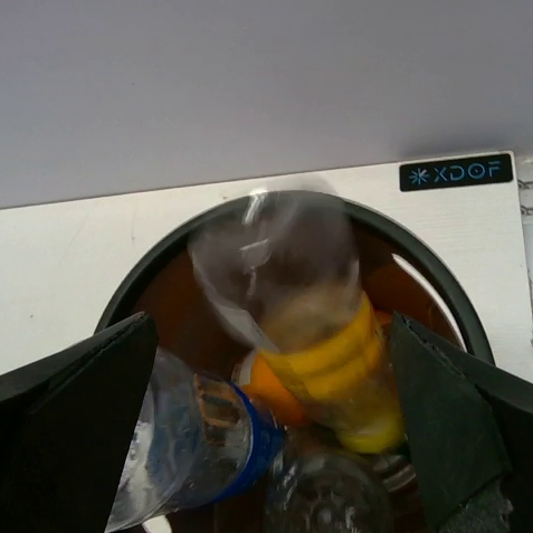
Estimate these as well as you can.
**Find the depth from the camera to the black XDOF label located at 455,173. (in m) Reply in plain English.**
Measured from the camera, the black XDOF label located at 455,173 is 0.452 meters away.

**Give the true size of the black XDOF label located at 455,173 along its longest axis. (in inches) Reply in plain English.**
Tip to tip, the black XDOF label located at 455,173 measures about 4.3 inches.

